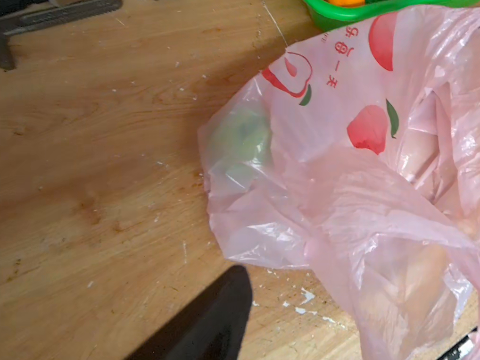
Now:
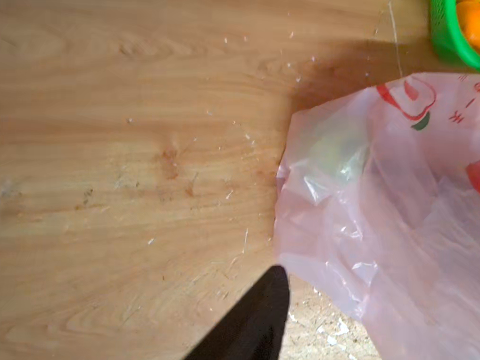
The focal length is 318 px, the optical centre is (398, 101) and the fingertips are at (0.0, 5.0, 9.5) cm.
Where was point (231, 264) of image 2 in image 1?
[177, 277]
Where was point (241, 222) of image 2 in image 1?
[176, 237]
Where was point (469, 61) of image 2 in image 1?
[342, 22]
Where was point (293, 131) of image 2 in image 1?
[202, 141]
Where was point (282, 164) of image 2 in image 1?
[201, 172]
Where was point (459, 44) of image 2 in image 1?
[324, 11]
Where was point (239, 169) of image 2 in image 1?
[159, 193]
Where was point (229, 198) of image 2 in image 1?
[158, 220]
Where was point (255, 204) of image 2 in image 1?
[185, 217]
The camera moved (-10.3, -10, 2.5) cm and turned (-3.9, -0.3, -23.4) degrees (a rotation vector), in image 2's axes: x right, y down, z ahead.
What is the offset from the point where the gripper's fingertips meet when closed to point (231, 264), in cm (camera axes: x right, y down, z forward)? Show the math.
Match in image 1: (177, 277)
Lens distortion: small
With the camera's turn undone = (177, 277) rotated by (3.9, 0.3, 23.4) degrees = (139, 152)
Parallax in y = 152 − 264 = -112 px
Pixels from centre = 152 − 101 = 51 px
Depth = (focal length × move down − pixels from centre × move ahead) ÷ parallax = (318 × (-10) − 51 × 2.5) ÷ (-112) = (-3180 − 127.5) ÷ (-112) = -3307.5 ÷ (-112) = 29.5 cm
Right of the camera ≈ -15.5 cm
Down from the camera ≈ 14.2 cm
From the fingertips = (right, down, depth) − fingertips = (-15.5, 14.2, 29.5) − (0.0, 5.0, 9.5) = (-15.5, 9.2, 20.0) cm
Between the fingers? no
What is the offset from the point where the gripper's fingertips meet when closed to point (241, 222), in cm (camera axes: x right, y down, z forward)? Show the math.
Match in image 1: (176, 237)
Lens distortion: small
With the camera's turn undone = (176, 237) rotated by (3.9, 0.3, 23.4) degrees = (151, 116)
Parallax in y = 116 − 222 = -106 px
Pixels from centre = 116 − 101 = 15 px
Depth = (focal length × move down − pixels from centre × move ahead) ÷ parallax = (318 × (-10) − 15 × 2.5) ÷ (-106) = (-3180 − 37.5) ÷ (-106) = -3217.5 ÷ (-106) = 30.4 cm
Right of the camera ≈ -15.1 cm
Down from the camera ≈ 10.8 cm
From the fingertips = (right, down, depth) − fingertips = (-15.1, 10.8, 30.4) − (0.0, 5.0, 9.5) = (-15.1, 5.8, 20.9) cm
Between the fingers? no
